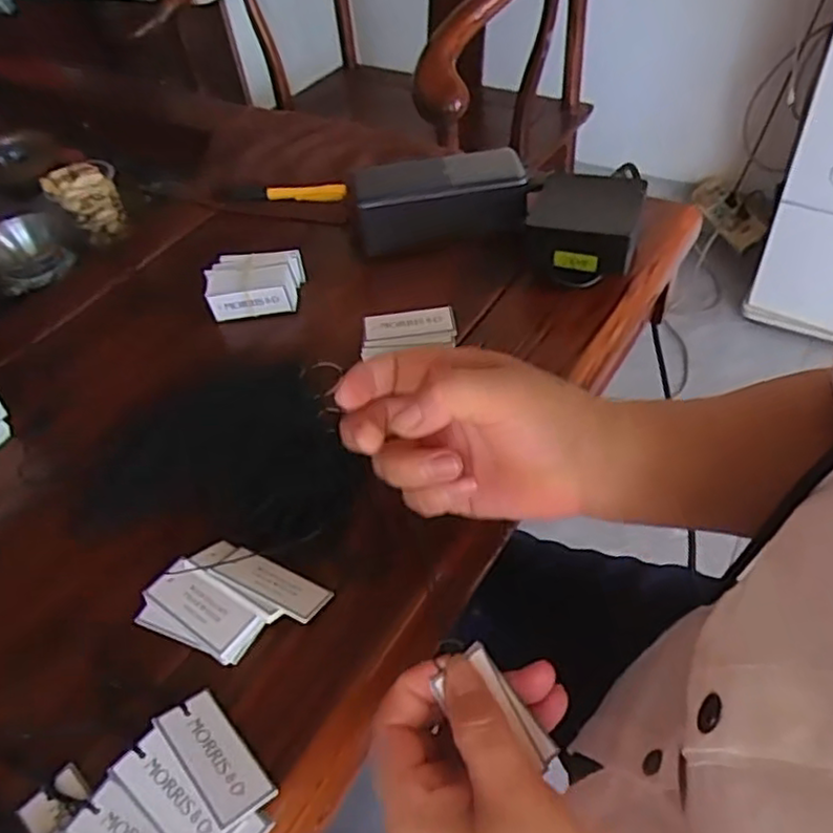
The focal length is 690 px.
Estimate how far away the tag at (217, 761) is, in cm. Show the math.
Endpoints: (184, 703), (252, 814)
Real span ≈ 5.4 cm
Span in pixels = √((252 − 184)² + (814 − 703)²) = 130 px
Depth = focal length × real span ÷ span in pixels = 690 × 5.4 ÷ 130 = 28.7 cm
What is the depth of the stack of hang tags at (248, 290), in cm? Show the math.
Endpoints: (204, 289), (306, 281)
Real span ≈ 7.4 cm
Span in pixels = √((306 − 204)² + (289 − 281)²) = 102 px
Depth = focal length × real span ÷ span in pixels = 690 × 7.4 ÷ 102 = 50.1 cm
